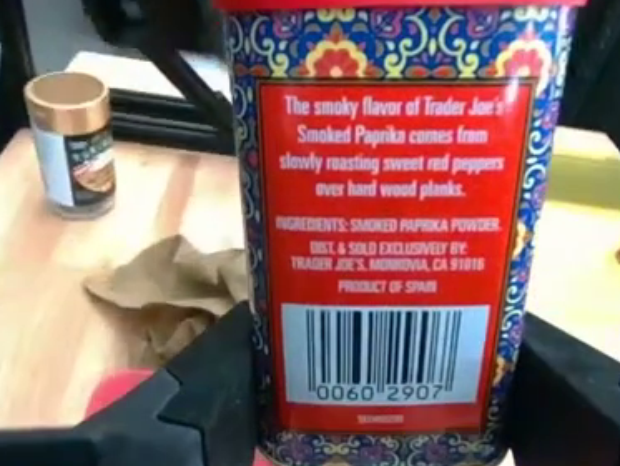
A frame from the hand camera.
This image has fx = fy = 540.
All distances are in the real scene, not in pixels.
[request] Could you work out the distance between pixel [334, 233] and pixel [364, 240]? Reply in plain English.
[reply] ~0.4cm
[request] Could you work out the distance between pixel [203, 127] and pixel [115, 188]? Reply in plain English.
[reply] ~13.7cm
[request] Could you work out the distance between pixel [52, 335] and pixel [276, 243]? Reply in plain English.
[reply] ~36.1cm
[request] camera to pixel [334, 233] distance pls
Reply in plain English.
[reply] I'd estimate 7.2cm.
[request] Is pixel [276, 243] less than 17cm from the camera?
[reply] Yes.
[request] Would pixel [472, 175] be more than 10cm from the camera in this shot?
[reply] No.
[request] I need to know which is nearer the camera, pixel [364, 240] or pixel [52, 335]. Reply in plain English.
[reply] Pixel [364, 240] is in front.
